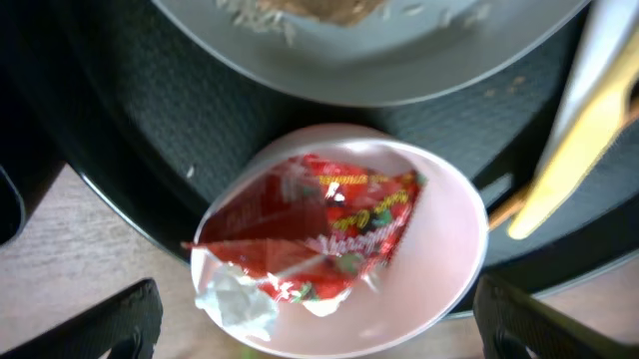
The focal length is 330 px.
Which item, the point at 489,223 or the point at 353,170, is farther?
the point at 489,223

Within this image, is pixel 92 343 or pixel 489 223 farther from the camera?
pixel 489 223

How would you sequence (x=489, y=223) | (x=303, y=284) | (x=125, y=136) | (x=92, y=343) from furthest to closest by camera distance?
(x=489, y=223) → (x=125, y=136) → (x=303, y=284) → (x=92, y=343)

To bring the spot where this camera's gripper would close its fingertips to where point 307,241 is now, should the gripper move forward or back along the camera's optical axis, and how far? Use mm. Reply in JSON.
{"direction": "forward", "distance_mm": 34}

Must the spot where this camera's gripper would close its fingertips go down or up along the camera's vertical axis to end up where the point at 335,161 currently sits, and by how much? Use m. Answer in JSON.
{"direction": "up", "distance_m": 0.042}

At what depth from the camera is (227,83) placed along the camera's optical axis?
0.141m

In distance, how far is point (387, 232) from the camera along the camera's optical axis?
0.467 ft

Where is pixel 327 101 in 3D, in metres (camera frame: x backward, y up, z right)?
(-0.137, 0.034, 0.003)

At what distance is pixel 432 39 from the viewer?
0.135 meters

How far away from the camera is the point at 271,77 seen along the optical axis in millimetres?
128

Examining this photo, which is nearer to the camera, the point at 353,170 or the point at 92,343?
the point at 92,343

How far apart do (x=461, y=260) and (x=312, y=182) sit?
0.259ft

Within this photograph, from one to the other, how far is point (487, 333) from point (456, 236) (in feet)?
0.206

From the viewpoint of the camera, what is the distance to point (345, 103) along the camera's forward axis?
0.137 metres

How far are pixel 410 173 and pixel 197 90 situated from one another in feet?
0.331

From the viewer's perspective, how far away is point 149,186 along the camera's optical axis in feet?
0.507

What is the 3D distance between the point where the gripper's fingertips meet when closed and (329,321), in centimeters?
8.0

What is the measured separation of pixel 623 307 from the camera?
0.890 ft

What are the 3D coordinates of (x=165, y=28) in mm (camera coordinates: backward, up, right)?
(-127, 60, -61)

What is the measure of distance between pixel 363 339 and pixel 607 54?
17.3 centimetres

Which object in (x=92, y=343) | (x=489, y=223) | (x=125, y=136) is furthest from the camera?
(x=489, y=223)

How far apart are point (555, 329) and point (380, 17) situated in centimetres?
12.0

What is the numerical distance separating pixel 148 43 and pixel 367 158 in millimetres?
101

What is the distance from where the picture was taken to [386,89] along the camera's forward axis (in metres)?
0.136

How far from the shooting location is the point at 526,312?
72mm

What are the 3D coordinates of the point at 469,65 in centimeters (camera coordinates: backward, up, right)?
(-13.1, 4.7, 6.0)

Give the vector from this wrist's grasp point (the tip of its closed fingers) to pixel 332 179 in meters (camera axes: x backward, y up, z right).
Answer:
(-0.041, 0.034, 0.006)
